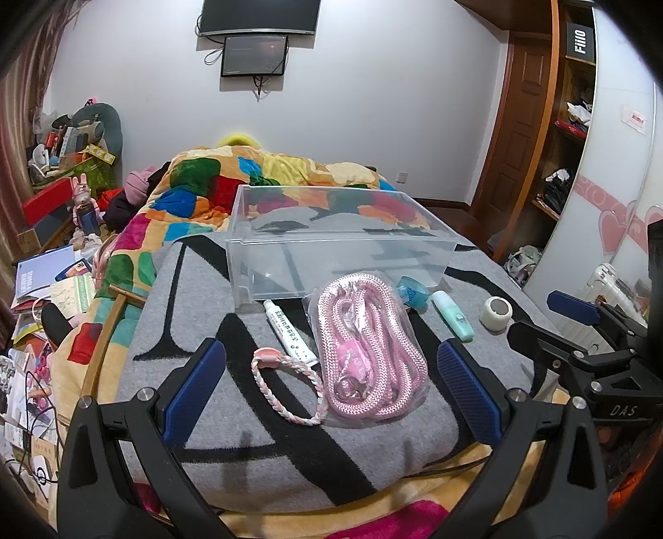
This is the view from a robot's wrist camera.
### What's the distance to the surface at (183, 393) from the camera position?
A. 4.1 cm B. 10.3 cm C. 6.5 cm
C.

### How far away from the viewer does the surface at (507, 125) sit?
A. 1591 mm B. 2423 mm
A.

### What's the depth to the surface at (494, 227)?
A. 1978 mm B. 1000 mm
A.

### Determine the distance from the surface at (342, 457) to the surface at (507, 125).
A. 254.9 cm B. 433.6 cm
A.

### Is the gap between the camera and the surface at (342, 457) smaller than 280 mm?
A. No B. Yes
B.

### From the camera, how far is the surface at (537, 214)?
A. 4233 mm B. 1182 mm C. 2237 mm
B.

